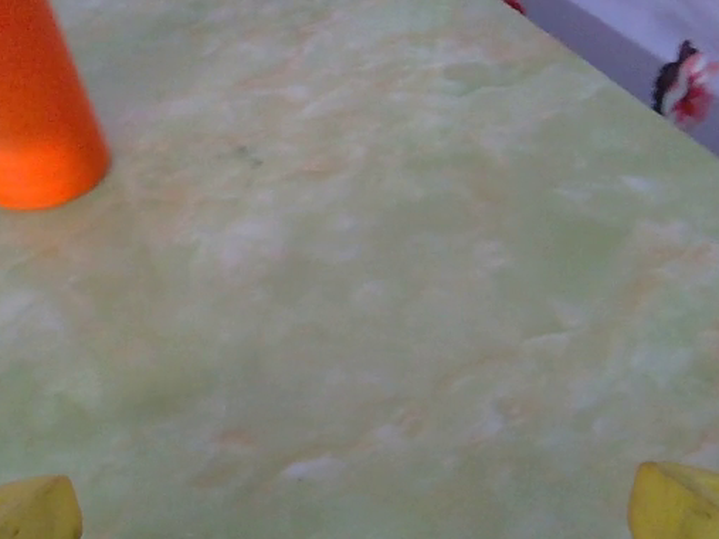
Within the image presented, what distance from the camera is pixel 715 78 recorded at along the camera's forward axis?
296 mm

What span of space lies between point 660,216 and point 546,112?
0.076 metres

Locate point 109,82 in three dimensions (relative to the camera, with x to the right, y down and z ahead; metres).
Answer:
(-0.127, -0.095, 0.278)

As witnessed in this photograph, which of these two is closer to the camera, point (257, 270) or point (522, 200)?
point (257, 270)

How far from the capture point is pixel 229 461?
150 mm

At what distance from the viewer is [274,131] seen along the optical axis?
0.827 ft

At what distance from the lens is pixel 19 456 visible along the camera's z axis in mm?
149

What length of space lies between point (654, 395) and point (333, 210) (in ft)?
0.415

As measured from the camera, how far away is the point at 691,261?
8.01 inches

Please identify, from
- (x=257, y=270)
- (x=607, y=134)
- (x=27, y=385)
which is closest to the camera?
(x=27, y=385)

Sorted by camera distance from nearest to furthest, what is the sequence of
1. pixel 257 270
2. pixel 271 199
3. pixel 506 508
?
pixel 506 508, pixel 257 270, pixel 271 199

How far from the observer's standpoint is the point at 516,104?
0.269 m

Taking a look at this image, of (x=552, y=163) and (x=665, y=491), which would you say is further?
(x=552, y=163)

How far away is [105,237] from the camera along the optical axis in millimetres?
205

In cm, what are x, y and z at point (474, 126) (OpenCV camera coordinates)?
(5.2, -6.5, 25.6)

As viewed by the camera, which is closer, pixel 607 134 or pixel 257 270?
pixel 257 270

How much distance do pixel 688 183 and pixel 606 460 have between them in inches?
5.41

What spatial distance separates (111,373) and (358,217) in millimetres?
104

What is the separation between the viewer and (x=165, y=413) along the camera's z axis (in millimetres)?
159

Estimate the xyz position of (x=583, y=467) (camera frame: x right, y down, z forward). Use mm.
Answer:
(61, 54, 151)

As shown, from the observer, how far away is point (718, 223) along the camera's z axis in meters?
0.217

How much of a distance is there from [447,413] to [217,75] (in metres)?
0.212

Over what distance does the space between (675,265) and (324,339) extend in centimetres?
13.0
